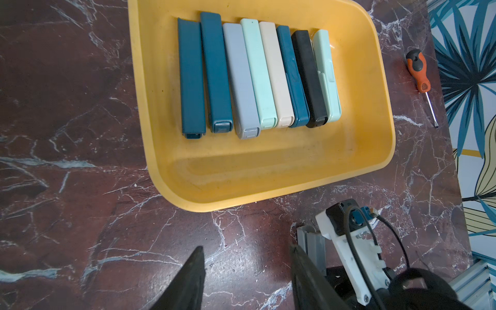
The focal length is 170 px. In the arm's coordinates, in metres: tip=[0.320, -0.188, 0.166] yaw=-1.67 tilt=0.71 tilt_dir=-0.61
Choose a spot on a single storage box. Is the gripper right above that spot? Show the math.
Single storage box: pixel (268, 173)
Where the gripper would land: (203, 209)
Offset right in the image: about 0.094 m
Offset up in the image: about 0.046 m
Image right, in the arm's axes = (cos(yaw), sin(yaw)) = (cos(-1.67), sin(-1.67)) = (-0.099, -0.995)
Image up, in the arm's axes = (-sin(yaw), cos(yaw)) = (0.995, -0.099)
Move = offset right * image right + offset up * image up = 0.094 * (-0.099, -0.995) + 0.046 * (0.995, -0.099) = (0.036, -0.098) m
Goal = tip + move = (0.320, -0.188) + (0.036, -0.098) = (0.356, -0.286) m
Length of the move = sqrt(0.036^2 + (-0.098)^2) = 0.104 m
Lined up (within 0.02 m)? 0.104 >= 0.02, so no
